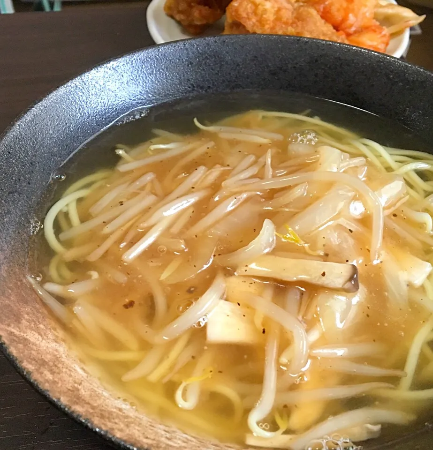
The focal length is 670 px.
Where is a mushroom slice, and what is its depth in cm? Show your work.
Position in the image: (304, 272)
Endpoints: (239, 266), (357, 278)
Size in the image = √((357 − 239)² + (278 − 266)²) = 119 px
Actual size ≈ 4.6 cm
Distance from the camera = focal length × actual size / size in the image = 670 × 4.6 / 119 = 25.9 cm
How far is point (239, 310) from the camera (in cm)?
25.8
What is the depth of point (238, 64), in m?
0.34
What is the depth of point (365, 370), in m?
0.25
